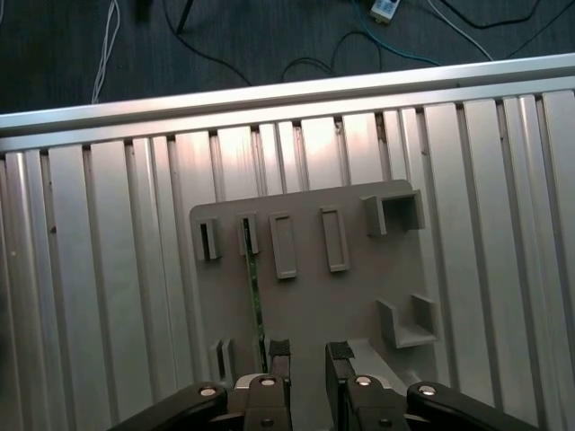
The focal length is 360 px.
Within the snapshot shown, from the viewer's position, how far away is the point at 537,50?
122.7cm

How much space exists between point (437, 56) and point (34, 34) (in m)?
1.370

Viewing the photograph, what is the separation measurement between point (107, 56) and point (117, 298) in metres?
1.152

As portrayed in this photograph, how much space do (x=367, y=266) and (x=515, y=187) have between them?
16.6 centimetres

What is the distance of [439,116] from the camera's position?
0.342 m

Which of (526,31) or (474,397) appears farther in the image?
(526,31)

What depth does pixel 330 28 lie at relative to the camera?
119.5 cm

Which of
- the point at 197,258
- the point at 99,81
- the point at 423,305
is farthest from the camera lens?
the point at 99,81

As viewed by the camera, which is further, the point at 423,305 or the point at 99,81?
the point at 99,81

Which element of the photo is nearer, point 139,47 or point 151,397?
point 151,397

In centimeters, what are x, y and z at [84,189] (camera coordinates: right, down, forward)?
(-18.9, -2.9, 33.1)

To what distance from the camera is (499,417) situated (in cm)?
9.3

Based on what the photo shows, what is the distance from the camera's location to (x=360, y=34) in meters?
1.198

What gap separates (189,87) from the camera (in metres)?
1.183

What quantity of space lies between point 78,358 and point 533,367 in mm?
427

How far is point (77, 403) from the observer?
323 mm

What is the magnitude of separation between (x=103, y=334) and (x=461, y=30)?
4.595 ft

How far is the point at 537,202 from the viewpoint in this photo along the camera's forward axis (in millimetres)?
341

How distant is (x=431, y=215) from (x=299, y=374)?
0.634 ft

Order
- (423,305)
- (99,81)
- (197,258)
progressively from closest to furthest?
1. (423,305)
2. (197,258)
3. (99,81)

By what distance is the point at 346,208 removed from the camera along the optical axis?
0.329 m

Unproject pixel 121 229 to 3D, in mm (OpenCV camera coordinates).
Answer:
(-153, 8, 330)

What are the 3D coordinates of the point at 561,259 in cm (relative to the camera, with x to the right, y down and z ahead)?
(26.6, 3.7, 33.9)
